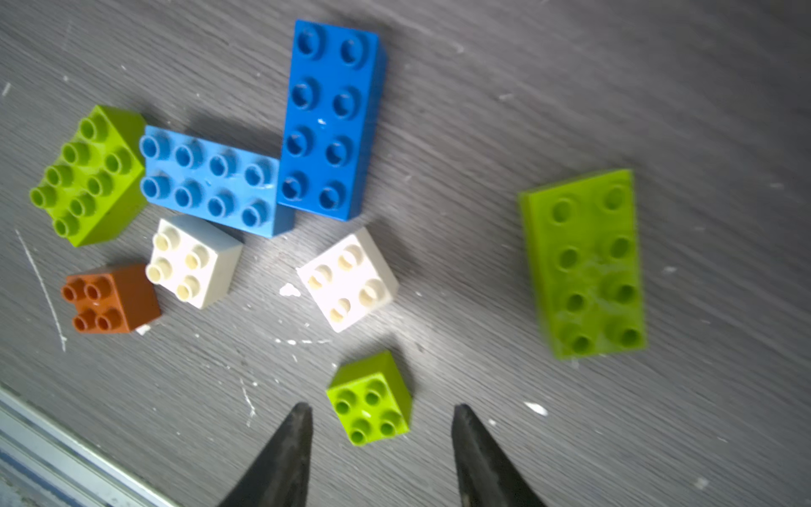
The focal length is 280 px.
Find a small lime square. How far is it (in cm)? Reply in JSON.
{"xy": [371, 396], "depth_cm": 13.0}
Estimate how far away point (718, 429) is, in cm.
12.4
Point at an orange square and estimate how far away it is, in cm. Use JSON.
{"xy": [111, 298], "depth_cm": 14.8}
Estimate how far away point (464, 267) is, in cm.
12.8
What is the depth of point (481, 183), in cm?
11.9
